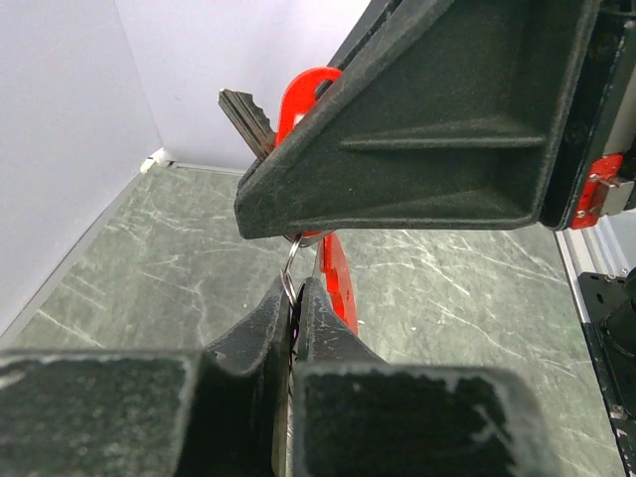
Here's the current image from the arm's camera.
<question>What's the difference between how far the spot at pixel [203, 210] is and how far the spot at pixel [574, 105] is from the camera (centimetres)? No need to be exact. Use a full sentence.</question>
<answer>Depth-wise, the spot at pixel [203, 210] exceeds the spot at pixel [574, 105] by 56 cm.</answer>
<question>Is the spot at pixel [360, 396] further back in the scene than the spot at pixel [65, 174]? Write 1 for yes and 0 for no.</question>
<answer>0</answer>
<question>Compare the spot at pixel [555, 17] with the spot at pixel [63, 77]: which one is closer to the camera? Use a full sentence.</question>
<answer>Of the spot at pixel [63, 77] and the spot at pixel [555, 17], the one nearer the lens is the spot at pixel [555, 17].</answer>
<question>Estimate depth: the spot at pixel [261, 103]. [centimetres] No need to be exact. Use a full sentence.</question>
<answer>Along the camera's viewing axis, the spot at pixel [261, 103] is 66 cm out.</answer>
